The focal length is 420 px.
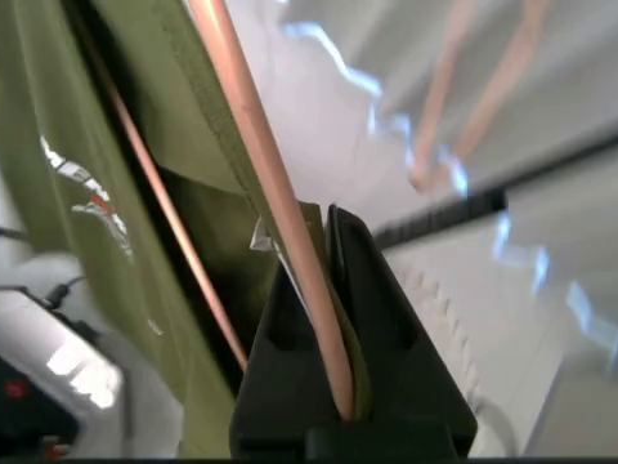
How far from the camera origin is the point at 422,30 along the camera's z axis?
1097mm

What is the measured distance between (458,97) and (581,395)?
0.959m

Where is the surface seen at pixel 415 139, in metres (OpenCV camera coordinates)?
(0.330, -0.288, 1.322)

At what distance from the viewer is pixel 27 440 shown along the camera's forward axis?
2.245ft

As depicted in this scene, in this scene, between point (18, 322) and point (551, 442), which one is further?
point (551, 442)

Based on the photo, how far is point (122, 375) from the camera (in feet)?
2.457

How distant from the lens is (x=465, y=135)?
3.910ft

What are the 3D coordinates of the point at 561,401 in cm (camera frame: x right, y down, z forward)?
(77.6, 52.1, 130.7)

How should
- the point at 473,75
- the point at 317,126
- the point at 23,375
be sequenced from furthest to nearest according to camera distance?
the point at 317,126 > the point at 473,75 > the point at 23,375

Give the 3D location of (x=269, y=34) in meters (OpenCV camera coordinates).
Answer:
(-0.121, -0.606, 1.272)

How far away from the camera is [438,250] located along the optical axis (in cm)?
131.8

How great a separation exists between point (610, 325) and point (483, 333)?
459 mm

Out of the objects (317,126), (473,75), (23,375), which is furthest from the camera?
(317,126)

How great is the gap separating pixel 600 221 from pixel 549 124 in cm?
28.8

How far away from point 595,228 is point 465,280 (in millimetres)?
369

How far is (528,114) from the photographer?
1.056 meters

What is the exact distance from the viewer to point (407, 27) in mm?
1110

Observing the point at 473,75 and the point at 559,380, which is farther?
the point at 559,380

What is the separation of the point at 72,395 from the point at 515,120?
116.8 cm

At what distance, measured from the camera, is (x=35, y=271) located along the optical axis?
941 millimetres

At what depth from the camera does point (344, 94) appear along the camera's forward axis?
131.7 centimetres

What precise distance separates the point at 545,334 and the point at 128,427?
4.173ft
